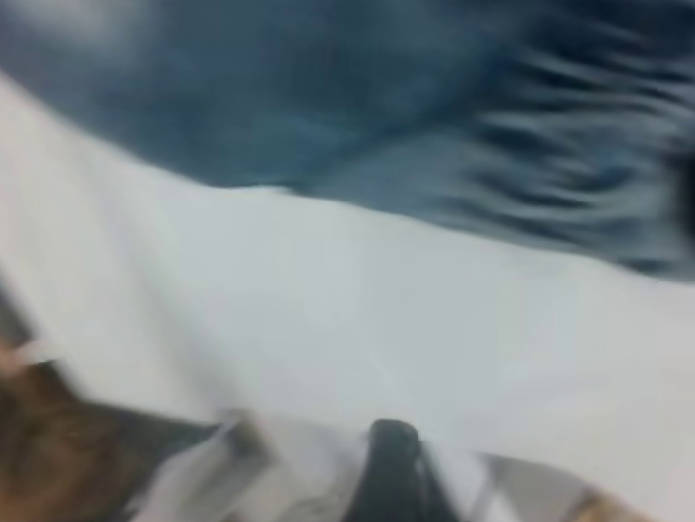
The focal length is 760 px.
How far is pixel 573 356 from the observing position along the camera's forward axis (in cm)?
25.3

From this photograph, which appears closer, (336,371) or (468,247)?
(468,247)

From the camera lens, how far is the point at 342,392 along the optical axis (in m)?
0.394

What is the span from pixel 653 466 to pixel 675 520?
26 mm

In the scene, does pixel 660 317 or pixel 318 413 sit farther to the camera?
pixel 318 413

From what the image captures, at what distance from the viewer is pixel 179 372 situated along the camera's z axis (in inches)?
22.90

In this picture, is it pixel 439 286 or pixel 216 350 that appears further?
pixel 216 350

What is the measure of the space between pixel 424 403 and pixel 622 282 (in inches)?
5.58

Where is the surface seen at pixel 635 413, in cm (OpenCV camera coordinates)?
(9.3, 4.9, 24.8)

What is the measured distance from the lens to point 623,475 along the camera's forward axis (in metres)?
0.271

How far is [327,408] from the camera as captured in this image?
1.377 ft

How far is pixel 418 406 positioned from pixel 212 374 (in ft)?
0.717

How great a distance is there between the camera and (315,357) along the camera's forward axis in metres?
0.393

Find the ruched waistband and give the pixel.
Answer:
[588,149]

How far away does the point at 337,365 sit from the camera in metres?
0.379

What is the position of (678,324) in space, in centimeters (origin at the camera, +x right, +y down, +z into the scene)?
(9.2, 1.8, 21.4)

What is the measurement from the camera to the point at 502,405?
0.979 ft

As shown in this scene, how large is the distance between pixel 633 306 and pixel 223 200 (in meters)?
0.199
